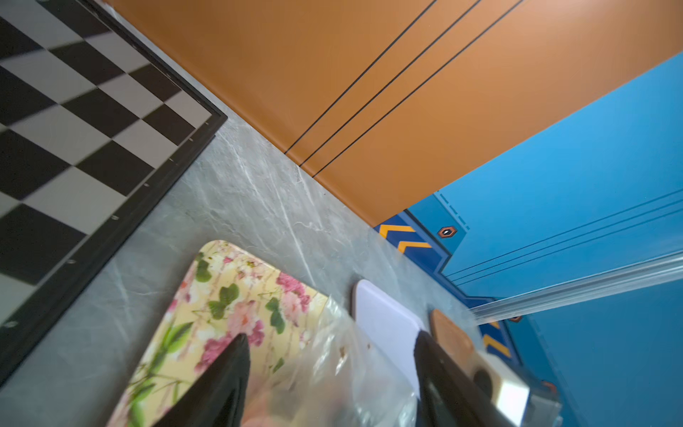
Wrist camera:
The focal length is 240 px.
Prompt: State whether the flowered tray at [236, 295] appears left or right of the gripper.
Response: left

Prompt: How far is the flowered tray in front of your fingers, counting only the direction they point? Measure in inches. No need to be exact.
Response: approximately 5 inches

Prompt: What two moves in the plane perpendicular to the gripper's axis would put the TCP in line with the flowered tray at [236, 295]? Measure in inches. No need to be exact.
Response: left: 4 inches / down: 4 inches

